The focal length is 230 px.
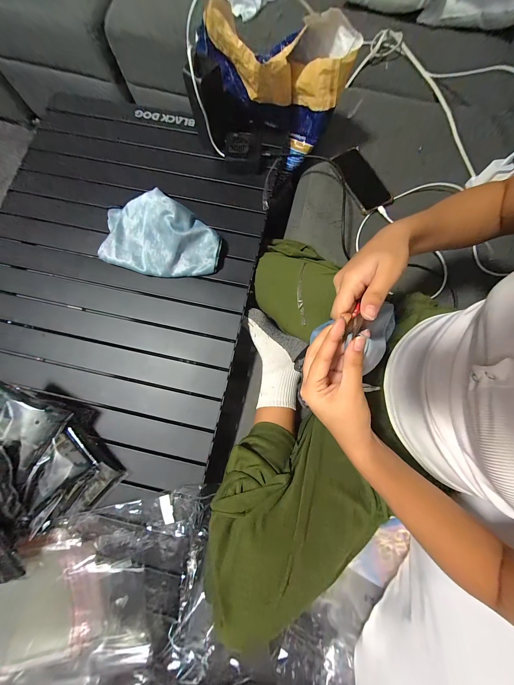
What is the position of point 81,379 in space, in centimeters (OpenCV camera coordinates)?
(-34.0, 7.1, 43.7)

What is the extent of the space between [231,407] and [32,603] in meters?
0.55

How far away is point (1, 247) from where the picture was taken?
1.604 feet

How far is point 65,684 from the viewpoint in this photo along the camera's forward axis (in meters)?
0.33

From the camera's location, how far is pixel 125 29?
66.1 centimetres

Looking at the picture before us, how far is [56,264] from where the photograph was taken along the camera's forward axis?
0.48 meters

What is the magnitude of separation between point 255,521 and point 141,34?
1.27 meters

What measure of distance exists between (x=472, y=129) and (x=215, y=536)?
110.1cm

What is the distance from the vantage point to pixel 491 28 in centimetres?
59.9

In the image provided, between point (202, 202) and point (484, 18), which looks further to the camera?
point (484, 18)

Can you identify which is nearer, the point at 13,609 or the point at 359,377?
the point at 359,377

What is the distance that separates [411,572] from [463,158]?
2.850ft

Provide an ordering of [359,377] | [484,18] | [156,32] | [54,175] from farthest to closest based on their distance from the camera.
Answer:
[156,32] → [484,18] → [54,175] → [359,377]

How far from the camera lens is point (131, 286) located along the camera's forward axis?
47.1cm

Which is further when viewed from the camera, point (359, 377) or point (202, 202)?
point (202, 202)

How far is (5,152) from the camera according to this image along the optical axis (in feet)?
3.31

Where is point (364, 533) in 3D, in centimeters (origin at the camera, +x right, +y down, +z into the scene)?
(16.7, 29.7, 35.0)

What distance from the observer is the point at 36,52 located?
0.80 m

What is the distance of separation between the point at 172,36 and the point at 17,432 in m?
1.15

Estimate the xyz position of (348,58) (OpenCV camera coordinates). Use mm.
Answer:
(158, -488, 387)

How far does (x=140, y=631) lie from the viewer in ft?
1.19

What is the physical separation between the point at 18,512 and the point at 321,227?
30.27 inches

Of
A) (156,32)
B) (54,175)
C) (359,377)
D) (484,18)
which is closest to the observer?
(359,377)
